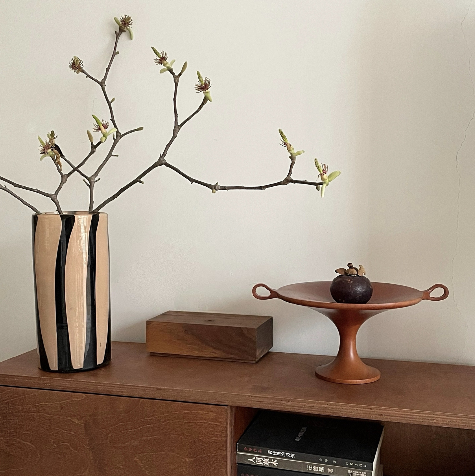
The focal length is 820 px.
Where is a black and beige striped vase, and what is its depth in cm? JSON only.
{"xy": [72, 290], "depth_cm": 129.2}
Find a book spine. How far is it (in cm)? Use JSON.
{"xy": [306, 457], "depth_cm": 119.0}
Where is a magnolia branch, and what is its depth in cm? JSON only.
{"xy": [185, 175], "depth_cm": 128.3}
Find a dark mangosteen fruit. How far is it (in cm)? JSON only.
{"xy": [351, 286], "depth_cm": 122.6}
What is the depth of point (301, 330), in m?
1.438
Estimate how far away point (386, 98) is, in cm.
137.4
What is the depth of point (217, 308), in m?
1.488
